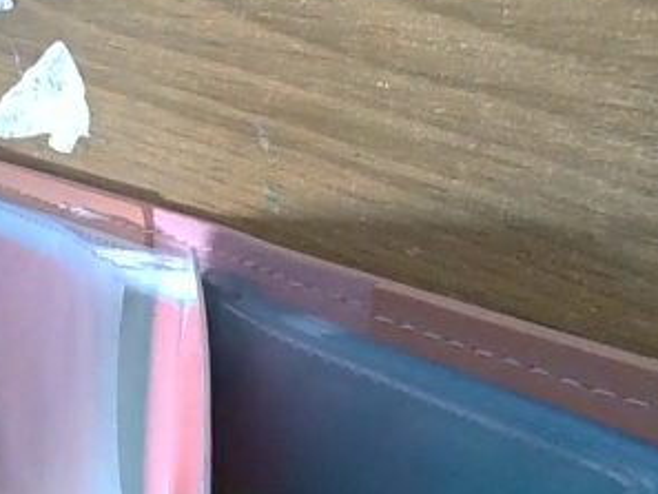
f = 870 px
Of point <497, 85> and point <153, 302>, which has the smaller depth? Reply in plain English.

Point <497, 85> is closest.

Estimate the real-world distance between point <594, 475> and point <497, 85>. Reply in plain English.

About 0.039 meters apart.

Is point <594, 475> nearer to the point the photo was taken from than point <153, 468>? Answer yes or no.

yes

